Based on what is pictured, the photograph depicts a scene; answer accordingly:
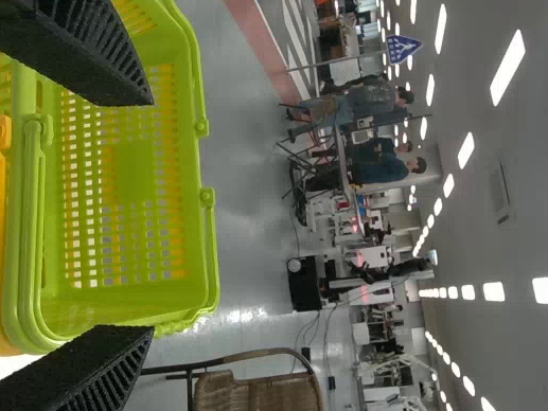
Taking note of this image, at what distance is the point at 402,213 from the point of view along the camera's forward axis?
7.888m

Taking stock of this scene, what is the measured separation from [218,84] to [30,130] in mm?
3263

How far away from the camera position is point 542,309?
14.028 ft

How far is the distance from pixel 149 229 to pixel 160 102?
0.155m

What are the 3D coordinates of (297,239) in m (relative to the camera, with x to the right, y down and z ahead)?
(0.296, 0.434, 5.224)

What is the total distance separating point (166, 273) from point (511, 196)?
5.195m

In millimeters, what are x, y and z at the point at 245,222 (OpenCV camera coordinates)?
(-229, 145, 3436)

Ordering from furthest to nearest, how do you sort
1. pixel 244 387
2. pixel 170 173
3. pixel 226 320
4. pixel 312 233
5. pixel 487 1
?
pixel 312 233, pixel 487 1, pixel 226 320, pixel 244 387, pixel 170 173

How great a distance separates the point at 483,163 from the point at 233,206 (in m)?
4.020

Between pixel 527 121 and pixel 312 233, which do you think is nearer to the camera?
pixel 527 121

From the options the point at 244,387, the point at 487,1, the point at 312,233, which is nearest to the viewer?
the point at 244,387

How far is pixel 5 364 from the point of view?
45.5 cm

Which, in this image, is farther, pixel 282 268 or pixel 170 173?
pixel 282 268

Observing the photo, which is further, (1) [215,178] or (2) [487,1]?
(2) [487,1]

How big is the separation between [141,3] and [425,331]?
8.895 meters

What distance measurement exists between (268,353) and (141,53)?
1.308 m

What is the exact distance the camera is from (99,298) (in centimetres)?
48.6

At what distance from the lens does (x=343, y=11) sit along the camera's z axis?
26.464ft

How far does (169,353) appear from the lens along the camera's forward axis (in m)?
2.038

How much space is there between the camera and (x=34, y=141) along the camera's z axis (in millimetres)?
266

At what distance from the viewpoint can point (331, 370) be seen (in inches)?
237.34

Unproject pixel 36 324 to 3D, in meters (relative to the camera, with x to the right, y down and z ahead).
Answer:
(-0.143, 0.072, 0.259)

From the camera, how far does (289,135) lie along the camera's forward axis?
5.441 meters
